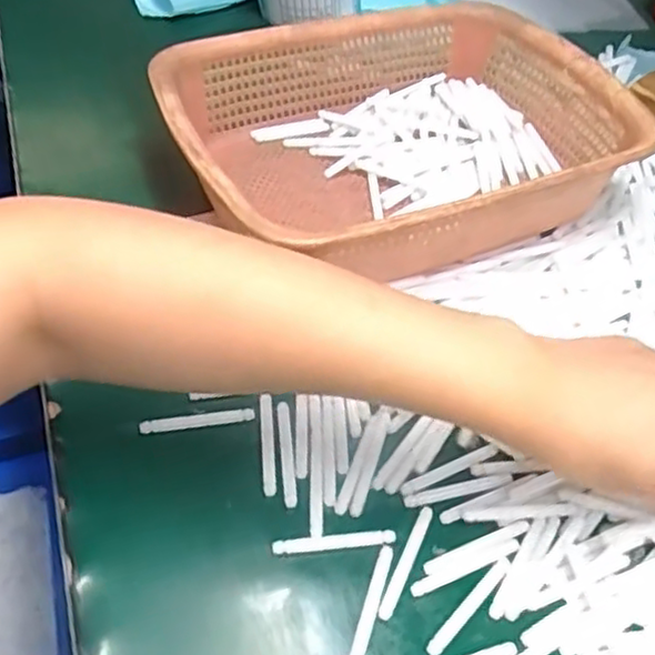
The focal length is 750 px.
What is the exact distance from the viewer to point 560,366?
29.8cm

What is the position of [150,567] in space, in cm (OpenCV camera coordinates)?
(-8.1, 10.9, 34.6)

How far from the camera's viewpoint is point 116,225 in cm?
27.9

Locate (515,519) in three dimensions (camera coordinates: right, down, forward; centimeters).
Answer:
(9.2, 9.4, 36.8)

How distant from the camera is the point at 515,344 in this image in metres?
0.297

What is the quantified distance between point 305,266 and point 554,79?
0.333m

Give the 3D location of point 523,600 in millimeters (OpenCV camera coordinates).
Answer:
(90, 125, 345)

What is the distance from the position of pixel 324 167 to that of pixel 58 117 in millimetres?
309

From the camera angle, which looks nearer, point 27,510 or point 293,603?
point 293,603

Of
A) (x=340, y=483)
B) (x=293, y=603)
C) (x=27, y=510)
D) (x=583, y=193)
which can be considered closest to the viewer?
(x=293, y=603)

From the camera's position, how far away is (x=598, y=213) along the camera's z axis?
0.504m

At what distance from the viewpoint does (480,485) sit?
1.247ft

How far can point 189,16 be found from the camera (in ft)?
2.109

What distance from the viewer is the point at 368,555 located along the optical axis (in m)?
0.354

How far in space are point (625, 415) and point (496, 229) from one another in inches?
6.98

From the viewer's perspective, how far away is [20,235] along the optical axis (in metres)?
0.271

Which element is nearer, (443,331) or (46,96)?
(443,331)

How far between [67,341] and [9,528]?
0.886 metres

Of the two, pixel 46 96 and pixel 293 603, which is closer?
pixel 293 603

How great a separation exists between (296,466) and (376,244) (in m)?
0.125

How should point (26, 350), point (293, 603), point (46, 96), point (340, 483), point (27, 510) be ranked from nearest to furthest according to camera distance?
point (26, 350) < point (293, 603) < point (340, 483) < point (46, 96) < point (27, 510)

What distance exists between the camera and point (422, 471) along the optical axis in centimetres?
38.2

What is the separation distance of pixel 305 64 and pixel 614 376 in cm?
33.2
